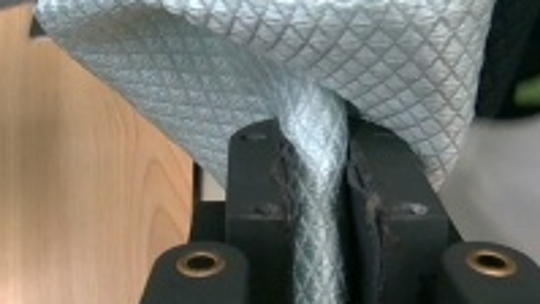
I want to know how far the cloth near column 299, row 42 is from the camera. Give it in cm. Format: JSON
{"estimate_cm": 8.5}

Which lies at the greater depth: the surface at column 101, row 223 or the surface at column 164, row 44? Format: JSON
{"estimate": "surface at column 101, row 223"}

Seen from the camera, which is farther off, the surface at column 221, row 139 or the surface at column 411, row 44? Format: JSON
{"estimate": "surface at column 221, row 139"}

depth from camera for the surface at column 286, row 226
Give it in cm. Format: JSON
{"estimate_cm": 7.5}

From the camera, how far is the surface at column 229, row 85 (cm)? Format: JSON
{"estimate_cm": 9.9}

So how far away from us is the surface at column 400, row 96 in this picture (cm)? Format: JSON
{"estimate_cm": 8.9}

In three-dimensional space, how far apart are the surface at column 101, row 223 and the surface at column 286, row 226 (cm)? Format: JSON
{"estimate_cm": 23.6}

